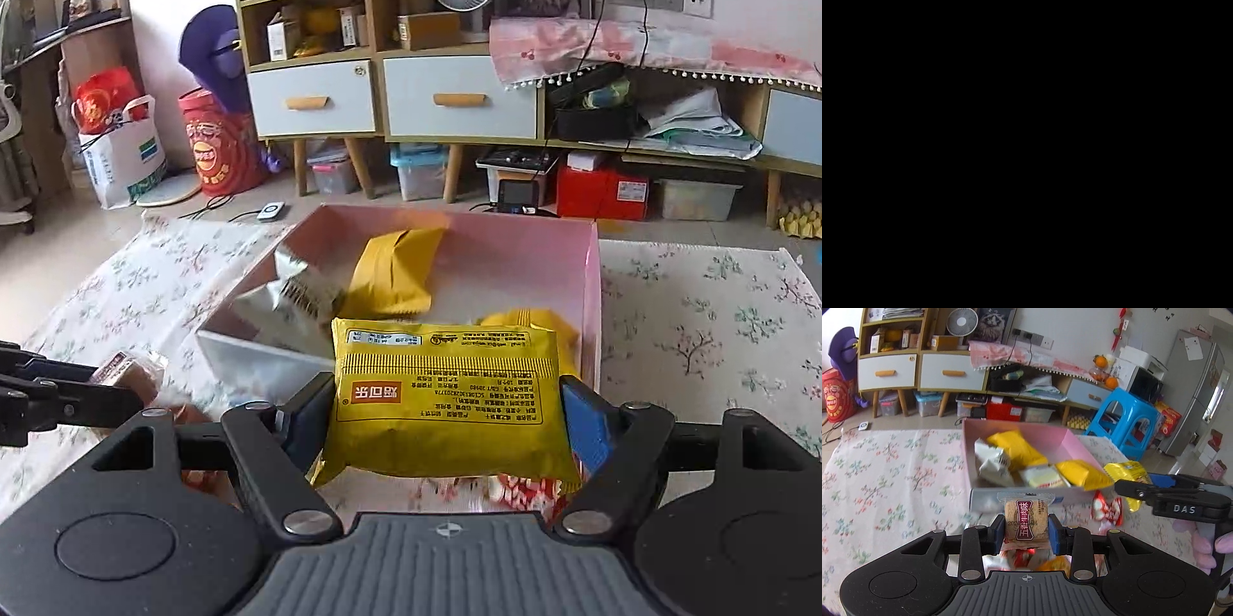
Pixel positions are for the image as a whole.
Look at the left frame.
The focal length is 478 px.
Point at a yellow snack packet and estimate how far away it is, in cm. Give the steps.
Position in the image: (449, 393)
Edges: (333, 402), (561, 401)
Apparent span = √((561 − 333)² + (402 − 401)²) = 228 px
Actual span ≈ 6.0 cm
Distance = focal length × actual span ÷ apparent span = 478 × 6.0 ÷ 228 = 12.6 cm
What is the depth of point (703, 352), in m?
0.308
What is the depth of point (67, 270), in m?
1.137
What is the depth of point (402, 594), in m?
0.043
